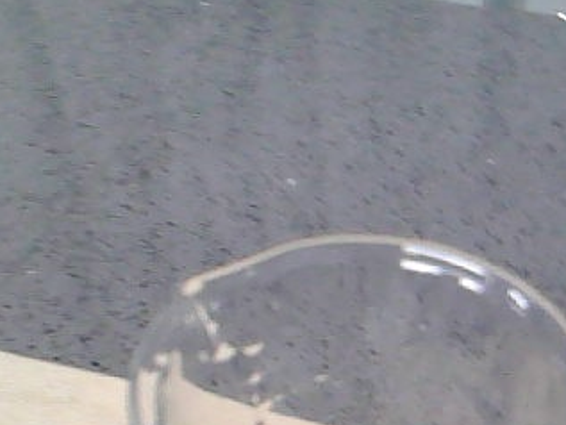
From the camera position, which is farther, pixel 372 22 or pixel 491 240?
pixel 372 22

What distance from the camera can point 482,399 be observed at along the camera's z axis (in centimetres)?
11.5

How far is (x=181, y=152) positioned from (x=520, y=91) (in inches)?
6.96

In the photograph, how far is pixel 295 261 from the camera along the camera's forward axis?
103 mm

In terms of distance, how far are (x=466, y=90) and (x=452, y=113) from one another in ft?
0.077

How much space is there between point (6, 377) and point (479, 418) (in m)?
0.228

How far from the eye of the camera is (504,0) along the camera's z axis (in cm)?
53.6

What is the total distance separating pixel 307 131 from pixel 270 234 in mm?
78

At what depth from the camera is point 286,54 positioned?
49.6cm

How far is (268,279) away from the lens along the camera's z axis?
4.04 inches

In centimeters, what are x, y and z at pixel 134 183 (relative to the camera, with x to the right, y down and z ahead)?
(-6.9, -1.3, 41.8)

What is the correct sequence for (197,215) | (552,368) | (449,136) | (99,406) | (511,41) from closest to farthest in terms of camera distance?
(552,368) → (99,406) → (197,215) → (449,136) → (511,41)

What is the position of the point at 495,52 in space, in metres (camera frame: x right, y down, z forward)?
(0.118, -0.088, 0.481)

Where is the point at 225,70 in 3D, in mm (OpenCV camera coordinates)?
(-31, -77, 487)

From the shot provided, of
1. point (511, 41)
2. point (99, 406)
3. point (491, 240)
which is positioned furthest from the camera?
point (511, 41)

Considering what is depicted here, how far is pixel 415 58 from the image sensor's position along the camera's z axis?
19.00 inches

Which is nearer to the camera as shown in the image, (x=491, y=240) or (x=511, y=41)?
(x=491, y=240)

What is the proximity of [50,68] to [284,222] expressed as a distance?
190mm

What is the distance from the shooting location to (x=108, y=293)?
363mm

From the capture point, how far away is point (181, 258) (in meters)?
0.375

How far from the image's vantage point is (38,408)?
0.977 ft

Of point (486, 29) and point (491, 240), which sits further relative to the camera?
point (486, 29)

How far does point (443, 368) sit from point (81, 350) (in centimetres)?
24.9
